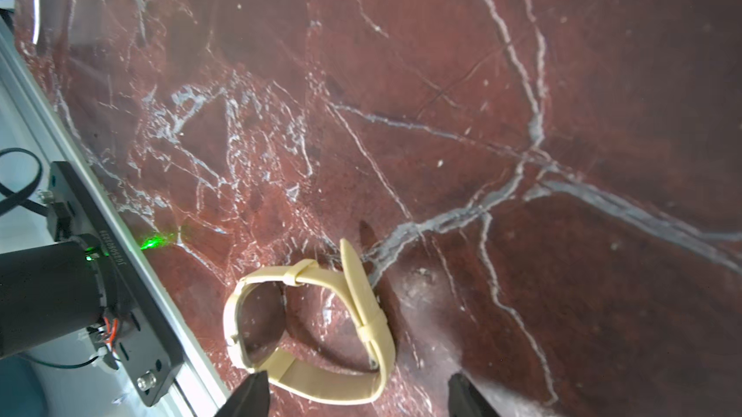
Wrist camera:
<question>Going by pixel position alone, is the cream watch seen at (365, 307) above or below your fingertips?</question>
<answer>The cream watch seen at (365, 307) appears above the fingertips in the image.</answer>
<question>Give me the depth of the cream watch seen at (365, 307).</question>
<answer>Along the camera's viewing axis, the cream watch seen at (365, 307) is 10.6 centimetres out.</answer>
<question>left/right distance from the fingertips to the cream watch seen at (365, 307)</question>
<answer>The horizontal offset in the image from the tool tip to the cream watch seen at (365, 307) is 0.4 centimetres to the right.</answer>
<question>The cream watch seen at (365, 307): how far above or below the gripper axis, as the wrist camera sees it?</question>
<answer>The gripper's vertical error to the cream watch seen at (365, 307), expressed in its own frame, is 1.5 centimetres up.</answer>
